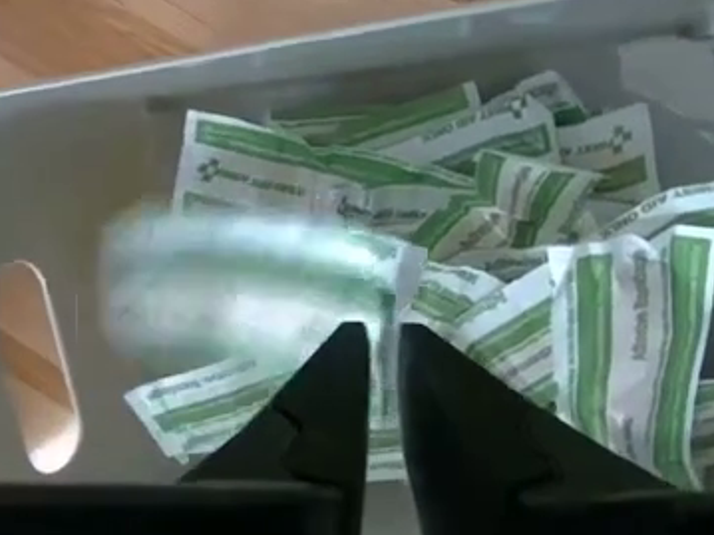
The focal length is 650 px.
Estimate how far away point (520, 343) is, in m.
0.136
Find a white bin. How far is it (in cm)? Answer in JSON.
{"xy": [34, 158], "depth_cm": 15.5}
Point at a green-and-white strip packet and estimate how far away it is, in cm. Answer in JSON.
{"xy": [635, 285], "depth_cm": 12.8}
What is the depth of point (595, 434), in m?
0.146
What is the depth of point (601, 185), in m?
0.148
